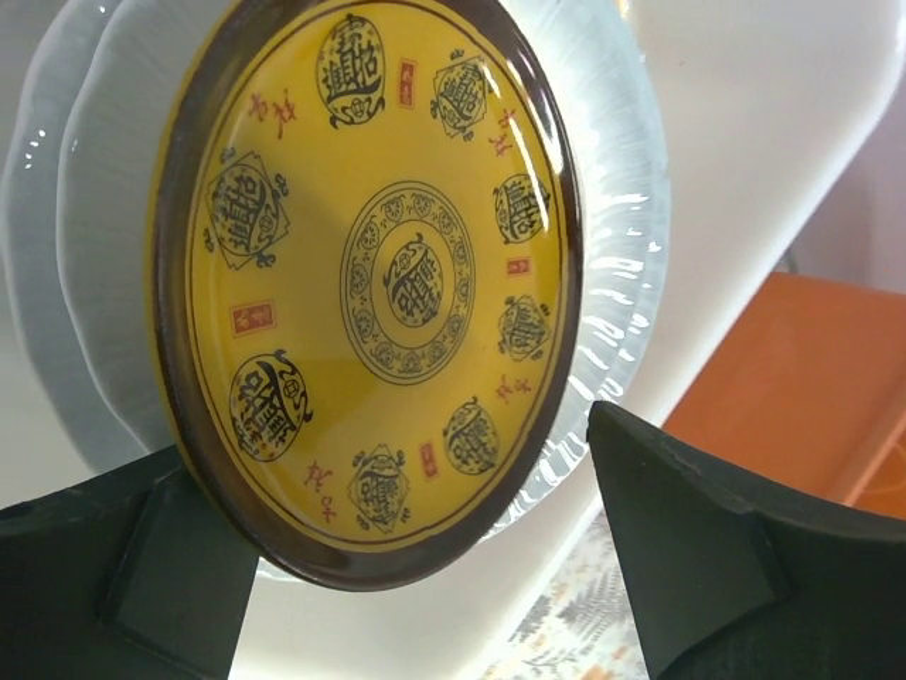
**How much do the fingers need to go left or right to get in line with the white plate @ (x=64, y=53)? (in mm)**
72 millimetres left, roughly.

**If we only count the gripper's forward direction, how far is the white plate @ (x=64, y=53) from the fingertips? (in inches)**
About 1.2 inches, forward only.

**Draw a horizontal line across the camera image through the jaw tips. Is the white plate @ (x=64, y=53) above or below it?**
The white plate @ (x=64, y=53) appears above the jaw tips in the camera image.

